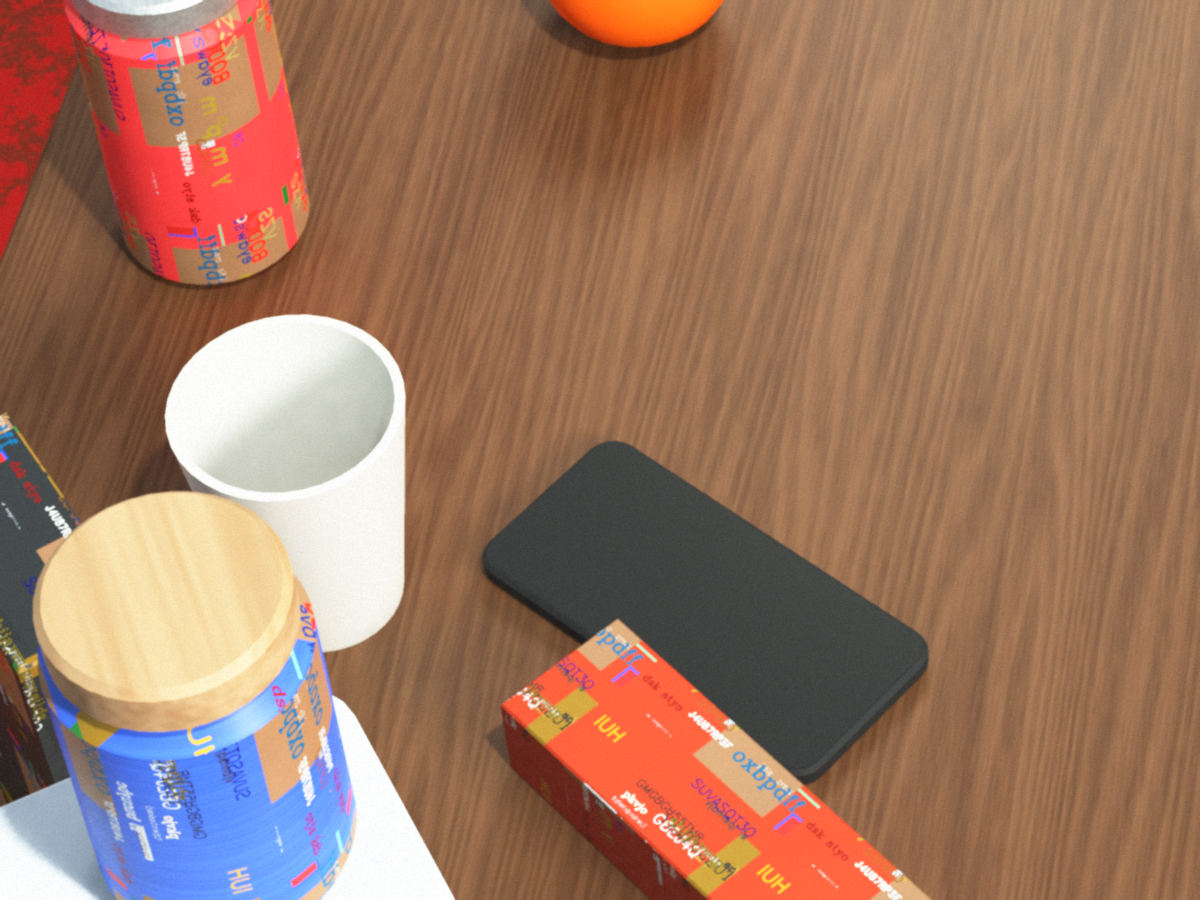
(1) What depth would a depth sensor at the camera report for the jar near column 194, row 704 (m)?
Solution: 0.81
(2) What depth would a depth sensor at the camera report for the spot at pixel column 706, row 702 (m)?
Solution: 1.20
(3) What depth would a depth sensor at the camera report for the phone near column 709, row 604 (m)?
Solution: 1.25
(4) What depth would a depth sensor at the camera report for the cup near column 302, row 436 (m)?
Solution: 1.26
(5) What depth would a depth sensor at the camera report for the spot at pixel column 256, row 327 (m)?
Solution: 1.23
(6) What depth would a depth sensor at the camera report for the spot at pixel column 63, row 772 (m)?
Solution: 1.07
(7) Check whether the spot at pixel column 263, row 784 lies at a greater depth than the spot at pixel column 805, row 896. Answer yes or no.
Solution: no
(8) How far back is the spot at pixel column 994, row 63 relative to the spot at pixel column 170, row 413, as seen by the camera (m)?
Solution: 0.20
